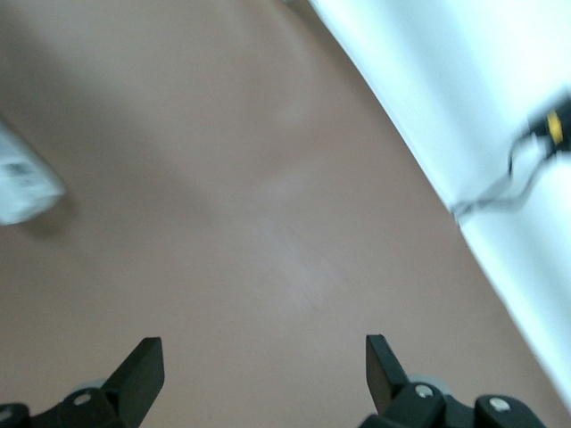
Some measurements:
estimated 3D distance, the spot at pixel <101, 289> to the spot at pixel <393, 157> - 0.477 metres
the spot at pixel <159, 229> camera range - 0.481 metres
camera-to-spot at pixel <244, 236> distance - 0.508 metres
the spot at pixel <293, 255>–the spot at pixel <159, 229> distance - 0.197 metres
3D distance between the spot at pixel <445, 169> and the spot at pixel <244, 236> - 0.327 metres
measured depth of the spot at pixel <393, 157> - 0.555 metres
